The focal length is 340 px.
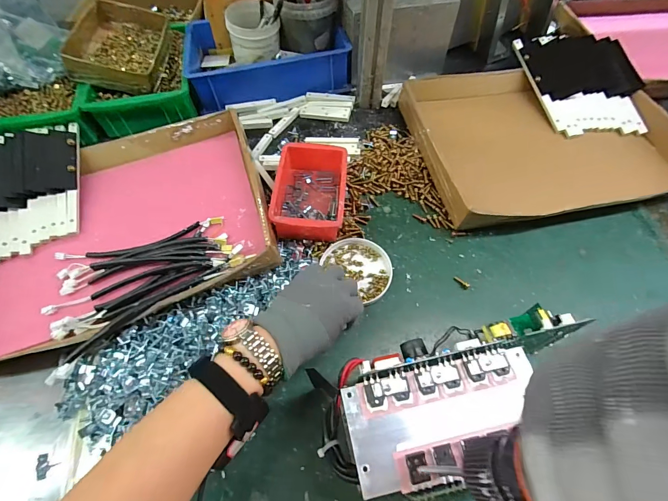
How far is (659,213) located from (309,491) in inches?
24.82

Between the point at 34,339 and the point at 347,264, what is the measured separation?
1.374 ft

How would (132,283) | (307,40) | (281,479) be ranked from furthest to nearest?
(307,40) → (132,283) → (281,479)

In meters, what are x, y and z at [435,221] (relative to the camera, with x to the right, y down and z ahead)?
(0.154, -0.043, 0.512)

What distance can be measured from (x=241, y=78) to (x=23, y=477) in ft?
2.063

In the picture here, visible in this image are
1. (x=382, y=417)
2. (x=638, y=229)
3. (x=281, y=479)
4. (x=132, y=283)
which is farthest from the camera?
(x=638, y=229)

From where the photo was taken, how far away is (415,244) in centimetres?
49.7

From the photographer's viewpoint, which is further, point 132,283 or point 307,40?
point 307,40

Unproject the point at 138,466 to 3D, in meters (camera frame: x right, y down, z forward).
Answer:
(-0.140, 0.155, 0.243)

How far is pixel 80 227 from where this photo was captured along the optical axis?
0.508 m

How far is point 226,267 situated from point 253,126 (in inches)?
12.26

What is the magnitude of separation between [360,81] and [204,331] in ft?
1.566

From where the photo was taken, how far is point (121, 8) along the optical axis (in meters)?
0.631

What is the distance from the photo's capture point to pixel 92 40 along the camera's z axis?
599 millimetres

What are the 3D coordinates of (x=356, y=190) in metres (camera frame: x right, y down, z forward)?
(0.036, -0.095, 0.537)

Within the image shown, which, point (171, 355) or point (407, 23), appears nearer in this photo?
point (171, 355)

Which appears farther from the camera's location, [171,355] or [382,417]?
[171,355]

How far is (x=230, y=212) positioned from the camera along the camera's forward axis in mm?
490

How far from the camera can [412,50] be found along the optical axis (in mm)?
627

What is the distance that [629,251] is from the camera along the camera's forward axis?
47.7cm

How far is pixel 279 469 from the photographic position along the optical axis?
36.4cm

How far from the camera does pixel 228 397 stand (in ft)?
0.962

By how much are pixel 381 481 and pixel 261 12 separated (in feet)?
2.457
